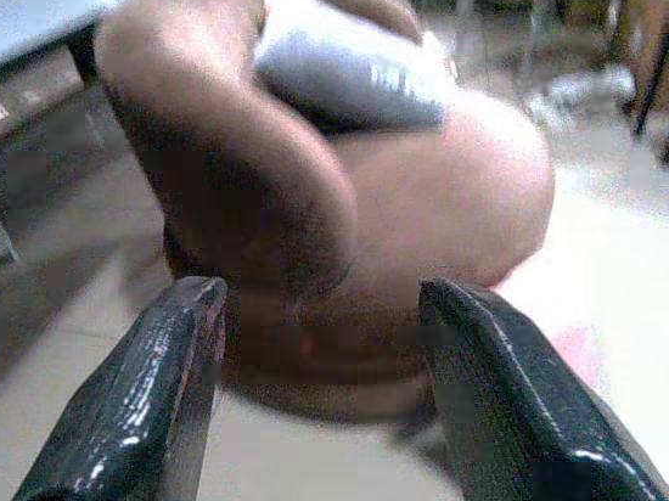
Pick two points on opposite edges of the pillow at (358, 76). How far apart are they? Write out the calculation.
True size ≈ 36.7 cm
Opposite edges: (262, 31), (443, 116)
Size in the image = √((443 − 262)² + (116 − 31)²) = 200 px
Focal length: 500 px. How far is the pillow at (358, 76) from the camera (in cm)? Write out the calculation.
Distance from the camera = focal length × true size / size in the image = 500 × 36.7 / 200 = 91.8 cm
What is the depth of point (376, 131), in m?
0.967
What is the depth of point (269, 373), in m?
0.866
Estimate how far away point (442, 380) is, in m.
0.090
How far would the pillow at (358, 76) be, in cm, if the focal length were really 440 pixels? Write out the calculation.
Distance from the camera = focal length × true size / size in the image = 440 × 36.7 / 200 = 80.7 cm
